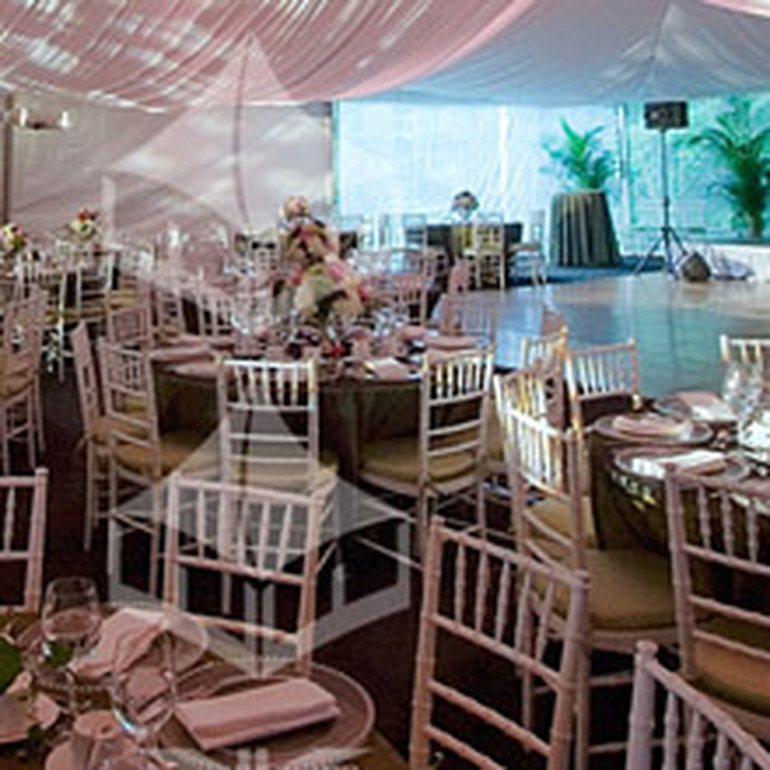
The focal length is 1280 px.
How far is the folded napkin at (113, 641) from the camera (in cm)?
207.4
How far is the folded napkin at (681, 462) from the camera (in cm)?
345.7
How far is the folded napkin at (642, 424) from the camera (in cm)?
388.3
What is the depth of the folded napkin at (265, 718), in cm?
195.8
